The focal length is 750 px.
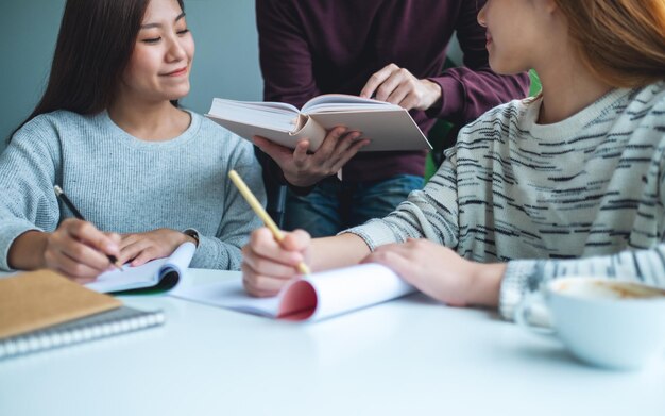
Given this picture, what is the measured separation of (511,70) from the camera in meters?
1.29

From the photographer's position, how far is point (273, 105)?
1.41 m

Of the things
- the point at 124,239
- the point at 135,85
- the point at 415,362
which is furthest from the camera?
the point at 135,85

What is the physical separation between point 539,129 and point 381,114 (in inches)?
10.3

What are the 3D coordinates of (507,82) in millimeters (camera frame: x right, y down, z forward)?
(424, -304, 1831)

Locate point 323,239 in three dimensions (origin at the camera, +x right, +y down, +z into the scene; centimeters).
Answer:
(-1, 5, 115)

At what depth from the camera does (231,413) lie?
0.59 m

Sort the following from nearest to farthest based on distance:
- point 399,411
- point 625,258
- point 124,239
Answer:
1. point 399,411
2. point 625,258
3. point 124,239

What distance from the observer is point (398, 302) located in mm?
932

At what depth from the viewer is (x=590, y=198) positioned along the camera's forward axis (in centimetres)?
112

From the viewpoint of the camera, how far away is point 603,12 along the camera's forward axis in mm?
1112

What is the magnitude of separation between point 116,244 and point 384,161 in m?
0.94

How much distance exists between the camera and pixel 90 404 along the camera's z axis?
609 mm

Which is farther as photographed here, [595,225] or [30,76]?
[30,76]

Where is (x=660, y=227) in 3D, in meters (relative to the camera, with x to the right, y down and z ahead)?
(0.43, 0.03, 1.00)

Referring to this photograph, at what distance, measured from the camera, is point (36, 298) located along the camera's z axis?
31.4 inches

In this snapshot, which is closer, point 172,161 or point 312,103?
point 312,103

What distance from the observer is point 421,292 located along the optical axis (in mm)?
981

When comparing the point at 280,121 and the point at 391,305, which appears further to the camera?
the point at 280,121

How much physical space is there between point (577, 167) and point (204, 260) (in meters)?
0.73

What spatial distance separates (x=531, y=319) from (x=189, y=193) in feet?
3.68

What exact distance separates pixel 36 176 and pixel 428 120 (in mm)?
949

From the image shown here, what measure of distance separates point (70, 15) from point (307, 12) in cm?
57
